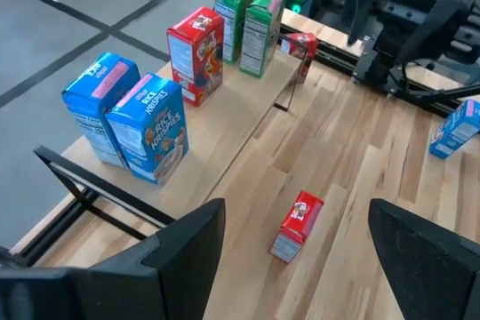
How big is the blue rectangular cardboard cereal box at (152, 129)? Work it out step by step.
Physical size ≈ 9.4 cm
Endpoints: (126, 157), (182, 99)
Size in the image = √((182 - 126)² + (157 - 99)²) = 81 px
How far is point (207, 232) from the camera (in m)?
0.083
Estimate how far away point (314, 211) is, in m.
0.422
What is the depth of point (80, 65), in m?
1.732
